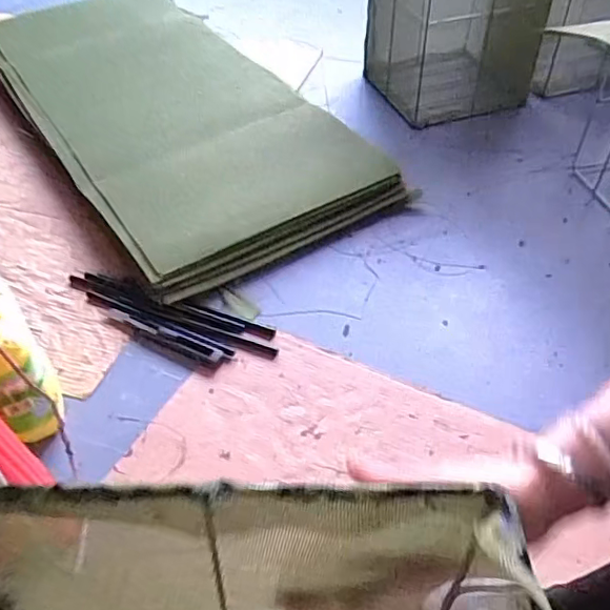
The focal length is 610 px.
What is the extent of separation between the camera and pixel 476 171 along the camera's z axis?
1.141 metres

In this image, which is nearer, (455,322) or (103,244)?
(455,322)

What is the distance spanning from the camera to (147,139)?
1.137 metres

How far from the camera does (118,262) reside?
0.971 meters

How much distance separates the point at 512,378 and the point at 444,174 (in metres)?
0.449

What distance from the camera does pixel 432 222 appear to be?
3.394ft

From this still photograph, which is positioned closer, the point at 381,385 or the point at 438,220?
the point at 381,385

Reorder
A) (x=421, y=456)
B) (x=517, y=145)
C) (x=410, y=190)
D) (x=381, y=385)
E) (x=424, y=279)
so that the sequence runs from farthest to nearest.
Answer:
(x=517, y=145)
(x=410, y=190)
(x=424, y=279)
(x=381, y=385)
(x=421, y=456)

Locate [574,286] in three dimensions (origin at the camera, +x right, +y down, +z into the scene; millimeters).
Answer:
(411, -28, 951)

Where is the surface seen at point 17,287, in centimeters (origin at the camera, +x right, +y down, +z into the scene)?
(-45.3, -2.7, 95.3)

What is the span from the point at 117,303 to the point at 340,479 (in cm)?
43.5

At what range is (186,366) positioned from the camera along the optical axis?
840 mm

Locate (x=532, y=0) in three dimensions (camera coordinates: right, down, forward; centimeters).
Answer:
(41.9, -56.2, 114.9)

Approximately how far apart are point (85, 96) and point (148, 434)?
766 mm

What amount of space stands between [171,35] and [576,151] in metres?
0.890

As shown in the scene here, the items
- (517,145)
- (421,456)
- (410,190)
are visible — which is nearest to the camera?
(421,456)

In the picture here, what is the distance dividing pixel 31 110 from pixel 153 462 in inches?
33.92

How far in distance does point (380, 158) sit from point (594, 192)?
1.221ft

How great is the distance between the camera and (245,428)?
2.528ft

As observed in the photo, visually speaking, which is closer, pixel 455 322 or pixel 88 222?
pixel 455 322

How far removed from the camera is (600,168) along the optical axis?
1.120m

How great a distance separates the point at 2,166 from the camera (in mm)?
1159

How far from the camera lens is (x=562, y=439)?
1.206 feet
